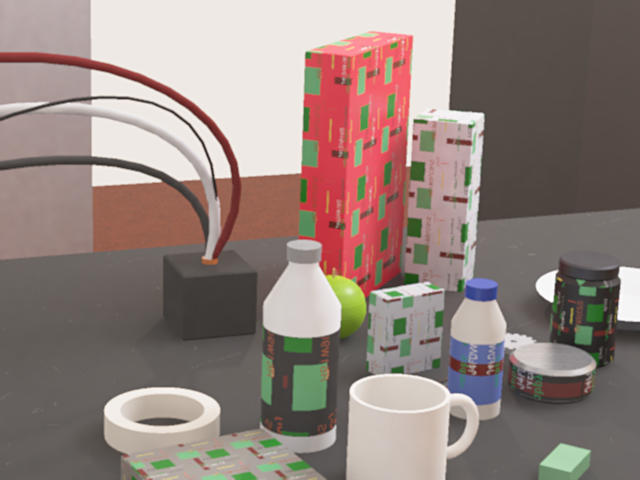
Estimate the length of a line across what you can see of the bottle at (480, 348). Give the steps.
Physical size ≈ 4.9 cm
Edges: (450, 347), (503, 350)
Size in pixels = √((503 - 450)² + (350 - 347)²) = 53 px
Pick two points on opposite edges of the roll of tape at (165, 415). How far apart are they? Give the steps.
Physical size ≈ 10.4 cm
Edges: (105, 427), (218, 405)
Size in pixels = √((218 - 105)² + (427 - 405)²) = 115 px
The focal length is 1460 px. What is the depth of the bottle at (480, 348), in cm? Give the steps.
Depth = focal length · physical size / size in pixels = 1460 · 4.9 / 53 = 135.0 cm
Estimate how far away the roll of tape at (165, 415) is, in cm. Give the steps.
Depth = focal length · physical size / size in pixels = 1460 · 10.4 / 115 = 132.0 cm
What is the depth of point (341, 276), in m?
1.64
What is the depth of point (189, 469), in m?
1.20
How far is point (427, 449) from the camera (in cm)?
119.5
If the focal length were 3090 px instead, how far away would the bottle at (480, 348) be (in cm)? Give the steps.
Depth = focal length · physical size / size in pixels = 3090 · 4.9 / 53 = 285.7 cm
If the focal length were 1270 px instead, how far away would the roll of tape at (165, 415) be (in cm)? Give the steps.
Depth = focal length · physical size / size in pixels = 1270 · 10.4 / 115 = 114.9 cm
